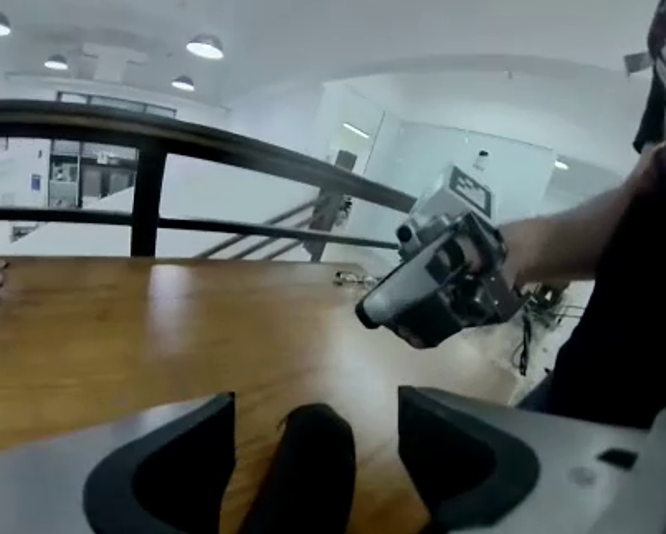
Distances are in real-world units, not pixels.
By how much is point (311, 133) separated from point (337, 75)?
2.877 feet

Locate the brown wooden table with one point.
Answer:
(63, 344)

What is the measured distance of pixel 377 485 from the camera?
20.8 cm

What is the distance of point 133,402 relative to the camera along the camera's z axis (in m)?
0.188

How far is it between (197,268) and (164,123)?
0.317 m

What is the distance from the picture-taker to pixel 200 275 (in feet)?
1.509

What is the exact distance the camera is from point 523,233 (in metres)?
0.221

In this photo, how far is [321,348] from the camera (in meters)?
0.392

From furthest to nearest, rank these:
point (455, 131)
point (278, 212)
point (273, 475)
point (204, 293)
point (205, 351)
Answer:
point (455, 131)
point (278, 212)
point (204, 293)
point (205, 351)
point (273, 475)

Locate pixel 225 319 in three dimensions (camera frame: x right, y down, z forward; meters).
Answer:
(-0.169, 0.083, 0.367)

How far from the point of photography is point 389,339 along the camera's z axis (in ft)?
1.605

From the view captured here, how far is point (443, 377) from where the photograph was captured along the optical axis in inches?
16.77

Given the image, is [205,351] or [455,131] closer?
[205,351]

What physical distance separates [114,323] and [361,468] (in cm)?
35.6

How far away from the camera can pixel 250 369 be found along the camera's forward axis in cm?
29.6

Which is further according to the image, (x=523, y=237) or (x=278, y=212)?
(x=278, y=212)

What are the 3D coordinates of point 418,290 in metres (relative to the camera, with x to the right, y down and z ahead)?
(0.065, 0.017, 0.185)

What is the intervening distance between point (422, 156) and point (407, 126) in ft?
2.265
